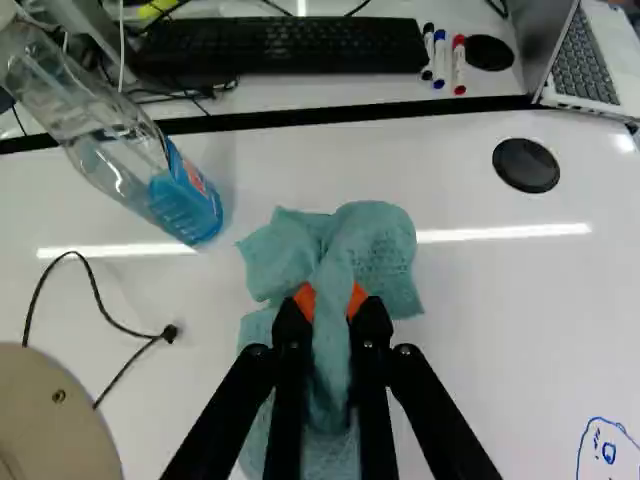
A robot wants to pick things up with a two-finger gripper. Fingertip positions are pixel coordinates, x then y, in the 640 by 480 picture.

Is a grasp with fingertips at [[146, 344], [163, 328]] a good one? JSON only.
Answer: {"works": false, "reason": "slips"}

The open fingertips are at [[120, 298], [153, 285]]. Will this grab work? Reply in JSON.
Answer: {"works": false, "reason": "finger_hits_object"}

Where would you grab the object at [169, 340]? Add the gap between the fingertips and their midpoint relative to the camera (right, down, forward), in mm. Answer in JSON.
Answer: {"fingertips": [[101, 327], [133, 284]], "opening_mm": 54, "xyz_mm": [-238, 63, 267]}

